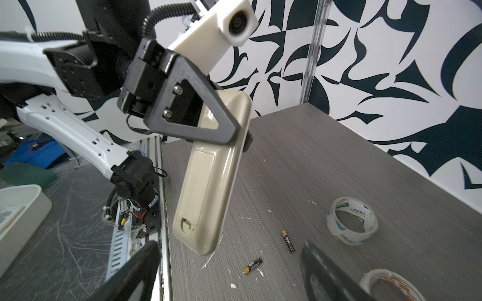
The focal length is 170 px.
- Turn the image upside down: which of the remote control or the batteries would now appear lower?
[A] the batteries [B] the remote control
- [B]
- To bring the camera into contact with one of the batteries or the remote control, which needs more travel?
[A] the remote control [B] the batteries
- [B]
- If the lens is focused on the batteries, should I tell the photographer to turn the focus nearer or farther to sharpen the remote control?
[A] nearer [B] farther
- [A]
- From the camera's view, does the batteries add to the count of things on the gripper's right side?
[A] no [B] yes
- [B]
